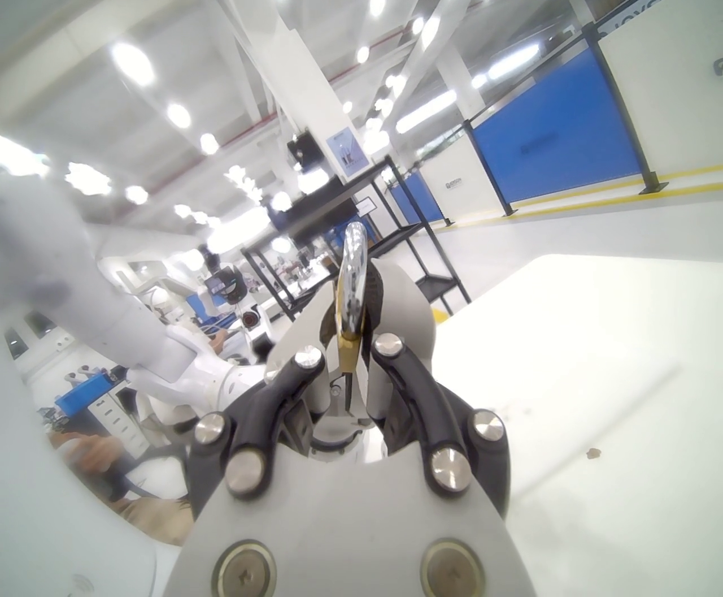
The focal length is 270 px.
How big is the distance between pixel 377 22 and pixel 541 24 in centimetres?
382.7

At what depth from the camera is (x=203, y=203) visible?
6.201 m

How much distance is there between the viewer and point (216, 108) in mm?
4694

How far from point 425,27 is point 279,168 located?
404.3 centimetres

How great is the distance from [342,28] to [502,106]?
3980 mm

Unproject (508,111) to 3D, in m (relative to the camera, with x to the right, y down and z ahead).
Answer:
(1.224, -1.463, 2.222)

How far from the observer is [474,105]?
19.361 ft

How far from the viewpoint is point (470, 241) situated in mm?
3071

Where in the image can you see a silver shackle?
(353,258)

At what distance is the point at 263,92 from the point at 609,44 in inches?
207.80

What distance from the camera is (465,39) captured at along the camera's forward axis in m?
5.608

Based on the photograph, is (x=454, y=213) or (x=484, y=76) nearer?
(x=454, y=213)

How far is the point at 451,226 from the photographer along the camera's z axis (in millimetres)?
4005

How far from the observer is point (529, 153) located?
7.569 feet

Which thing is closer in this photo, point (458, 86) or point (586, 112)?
point (586, 112)

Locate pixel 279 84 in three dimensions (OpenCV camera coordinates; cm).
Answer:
(-115.9, -281.6, 369.4)

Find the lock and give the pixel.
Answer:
(348, 343)

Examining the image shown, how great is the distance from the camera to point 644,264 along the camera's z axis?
1.425ft

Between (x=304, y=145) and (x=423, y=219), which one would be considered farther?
(x=304, y=145)
